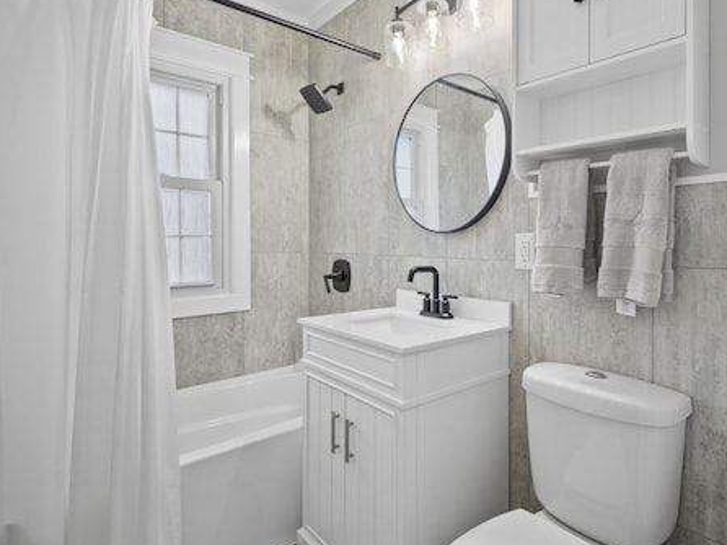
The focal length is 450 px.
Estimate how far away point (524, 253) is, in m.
1.57
